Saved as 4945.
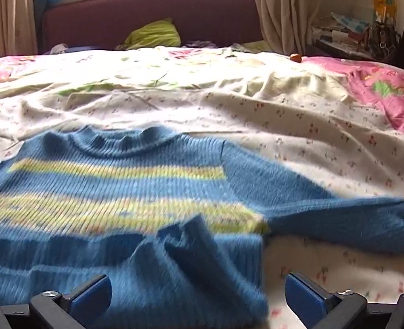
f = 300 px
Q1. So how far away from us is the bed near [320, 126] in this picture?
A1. Its depth is about 43.7 cm.

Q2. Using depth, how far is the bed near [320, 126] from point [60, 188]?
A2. It comes to 37.3 cm.

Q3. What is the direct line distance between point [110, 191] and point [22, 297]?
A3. 15.8 cm or so.

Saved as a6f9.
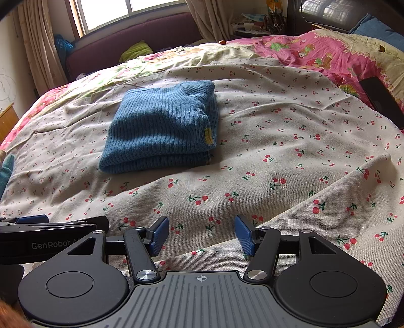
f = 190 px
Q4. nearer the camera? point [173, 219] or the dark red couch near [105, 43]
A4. The nearer one is point [173, 219].

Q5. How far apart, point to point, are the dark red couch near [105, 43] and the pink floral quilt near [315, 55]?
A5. About 213.8 cm, straight-line.

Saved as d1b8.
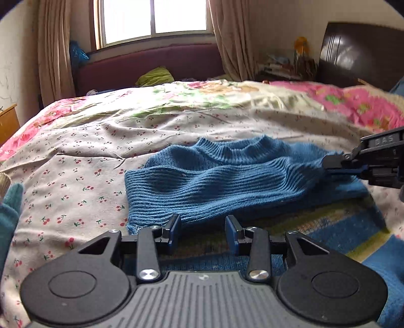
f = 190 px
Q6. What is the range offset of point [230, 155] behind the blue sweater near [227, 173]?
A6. Depth difference is 6.4 cm.

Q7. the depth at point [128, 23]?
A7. 157.4 cm or so.

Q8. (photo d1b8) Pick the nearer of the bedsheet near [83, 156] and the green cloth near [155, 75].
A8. Should be the bedsheet.

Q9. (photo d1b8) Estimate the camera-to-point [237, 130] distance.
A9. 38.9 cm, roughly.

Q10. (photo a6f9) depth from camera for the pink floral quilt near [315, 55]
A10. The depth is 46.6 cm.

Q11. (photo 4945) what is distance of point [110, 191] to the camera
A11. Its depth is about 31.4 cm.

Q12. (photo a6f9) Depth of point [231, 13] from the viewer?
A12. Roughly 139.5 cm from the viewpoint.

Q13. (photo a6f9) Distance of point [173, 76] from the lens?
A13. Somewhere near 51.9 cm.

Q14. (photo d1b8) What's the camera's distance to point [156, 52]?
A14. 163.3 cm, roughly.

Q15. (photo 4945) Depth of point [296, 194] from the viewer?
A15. I'd estimate 30.0 cm.

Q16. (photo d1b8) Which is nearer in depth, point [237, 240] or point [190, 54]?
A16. Point [237, 240] is closest.

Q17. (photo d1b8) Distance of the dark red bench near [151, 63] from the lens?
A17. It's roughly 167.1 cm from the lens.

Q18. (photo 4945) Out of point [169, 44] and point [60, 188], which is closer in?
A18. Going with point [60, 188].

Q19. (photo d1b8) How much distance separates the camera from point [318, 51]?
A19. Somewhere near 110.4 cm.

